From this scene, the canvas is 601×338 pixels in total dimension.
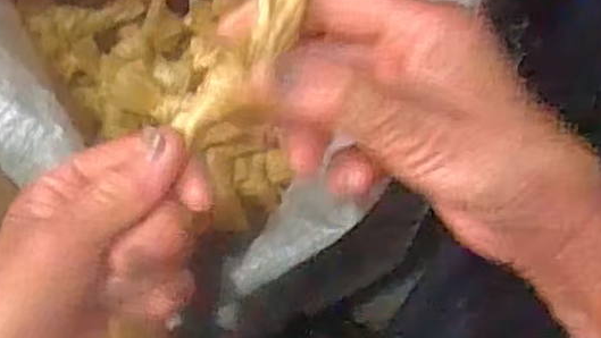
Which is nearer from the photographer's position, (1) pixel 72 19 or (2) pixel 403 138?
(2) pixel 403 138

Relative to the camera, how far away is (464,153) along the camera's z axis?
244 millimetres

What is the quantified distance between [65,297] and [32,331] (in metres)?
0.01

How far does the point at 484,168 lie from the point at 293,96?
0.06 meters

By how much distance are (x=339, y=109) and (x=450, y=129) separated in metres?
0.04

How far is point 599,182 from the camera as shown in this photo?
24.8cm

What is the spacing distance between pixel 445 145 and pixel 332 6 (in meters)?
0.07

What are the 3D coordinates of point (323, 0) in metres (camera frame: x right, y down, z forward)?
(0.008, -0.059, 0.275)

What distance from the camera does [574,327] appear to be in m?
0.27

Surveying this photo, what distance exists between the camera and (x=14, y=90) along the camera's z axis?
35.6 centimetres

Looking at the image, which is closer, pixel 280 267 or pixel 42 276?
pixel 42 276

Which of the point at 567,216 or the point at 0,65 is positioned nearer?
the point at 567,216

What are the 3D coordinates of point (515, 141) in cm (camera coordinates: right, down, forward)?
(6.5, -0.8, 24.4)

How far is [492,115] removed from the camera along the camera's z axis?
9.79 inches

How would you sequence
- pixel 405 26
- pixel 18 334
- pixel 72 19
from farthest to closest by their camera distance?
pixel 72 19
pixel 405 26
pixel 18 334

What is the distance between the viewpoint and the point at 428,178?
0.822 ft

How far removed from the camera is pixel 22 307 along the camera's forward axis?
23.9 centimetres

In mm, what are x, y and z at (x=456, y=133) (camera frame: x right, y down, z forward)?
(48, -11, 245)

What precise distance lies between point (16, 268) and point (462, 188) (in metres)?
0.15

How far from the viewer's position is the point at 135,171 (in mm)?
257

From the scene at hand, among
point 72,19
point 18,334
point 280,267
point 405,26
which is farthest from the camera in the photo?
point 72,19

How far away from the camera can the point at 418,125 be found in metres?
0.24

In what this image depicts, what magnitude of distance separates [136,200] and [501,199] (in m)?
0.12
